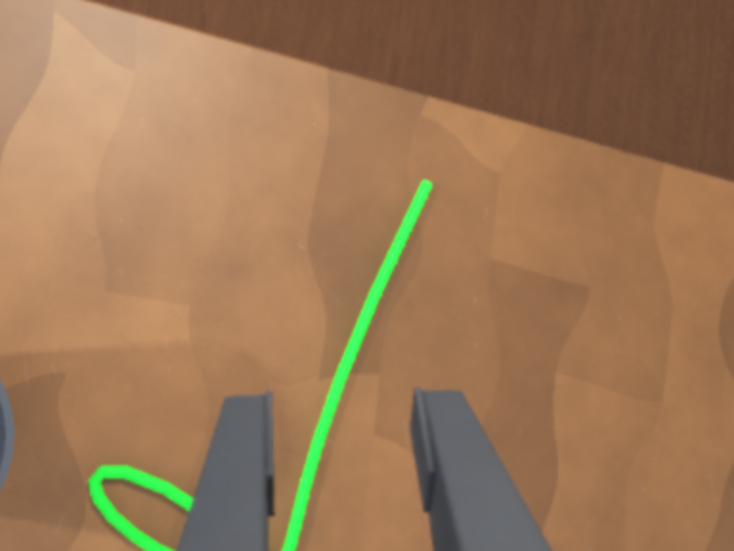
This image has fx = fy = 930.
Distance of pixel 679,142 from the lens, in cm? Return JSON.
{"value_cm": 174.6}

need distance pixel 92,301 to pixel 79,194
Give it in cm. Return JSON.
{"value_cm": 5.2}

For the log: distance between pixel 320,102 and pixel 679,142, in cm? Return JSON.
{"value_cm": 140.2}

What distance separates pixel 327,291 from the camera, in cm? Return JSON.
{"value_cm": 47.3}

For this image, determine the depth of pixel 318,530. Give it in cm. Return JSON.
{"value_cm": 45.7}

closer one? pixel 79,194 / pixel 547,465
Return JSON.
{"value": "pixel 79,194"}

